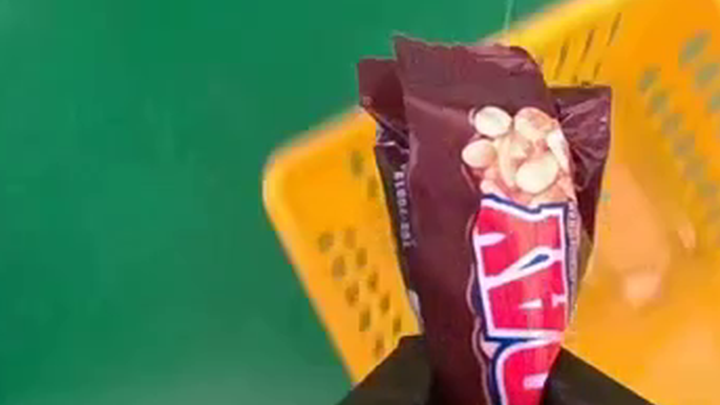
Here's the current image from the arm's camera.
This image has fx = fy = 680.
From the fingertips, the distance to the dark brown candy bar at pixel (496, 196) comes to 38 millimetres.
